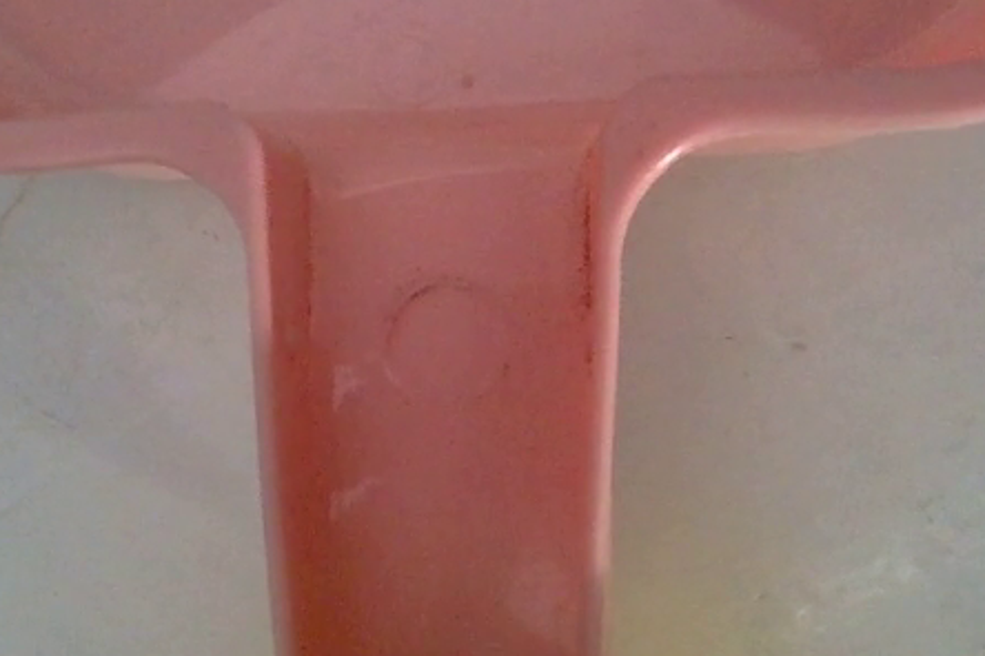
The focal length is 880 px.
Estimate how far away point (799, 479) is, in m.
0.095
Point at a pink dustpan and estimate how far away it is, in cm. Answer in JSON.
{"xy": [433, 78], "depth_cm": 9.6}
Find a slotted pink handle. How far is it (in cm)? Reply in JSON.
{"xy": [438, 269], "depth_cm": 7.1}
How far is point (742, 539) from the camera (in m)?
0.097
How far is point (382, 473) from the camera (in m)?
0.072
